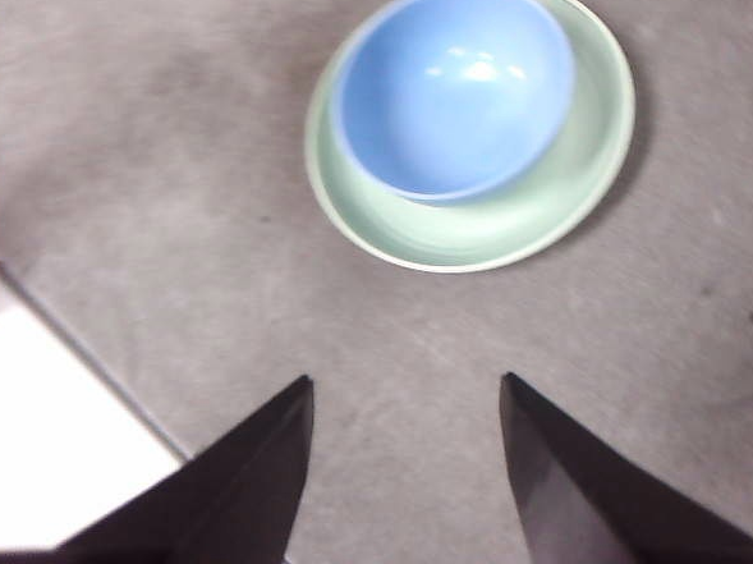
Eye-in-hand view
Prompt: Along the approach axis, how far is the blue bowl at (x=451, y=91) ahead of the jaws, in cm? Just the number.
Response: 29.2

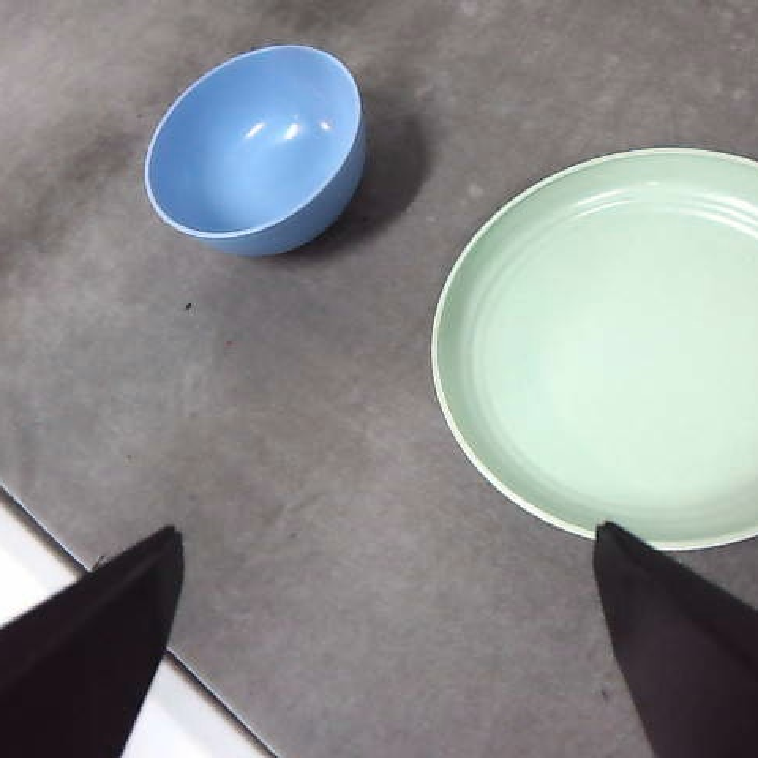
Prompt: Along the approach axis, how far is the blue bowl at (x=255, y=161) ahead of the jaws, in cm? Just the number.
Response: 38.3

